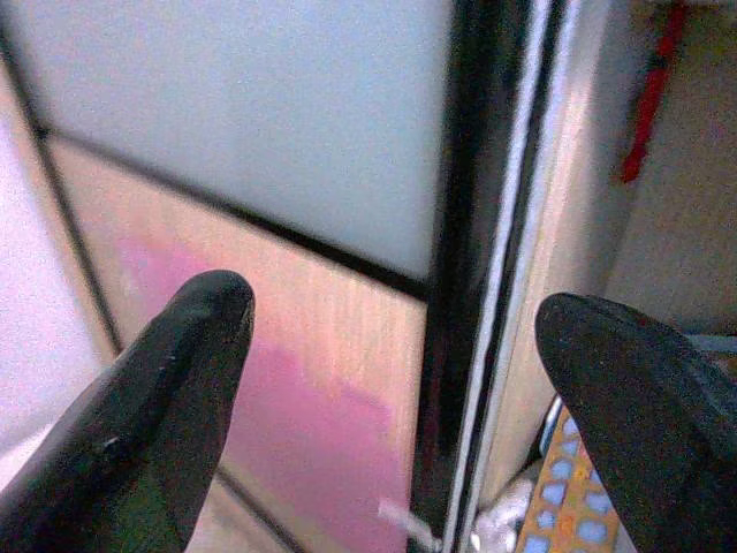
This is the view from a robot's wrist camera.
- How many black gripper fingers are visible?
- There are two black gripper fingers.
- Give me the range from the camera to the surface at column 207, row 277. Report lengths in centimetres.
- 9.3 cm.
- Next: the surface at column 613, row 311 or the surface at column 323, row 342, which is closer to the camera?
- The surface at column 613, row 311.
- Depth estimate for the pink-tinted wooden panel at pixel column 324, row 392, please. Report lengths in centimetres.
- 41.0 cm.
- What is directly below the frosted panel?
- a light wood panel with pink patches
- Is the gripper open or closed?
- open
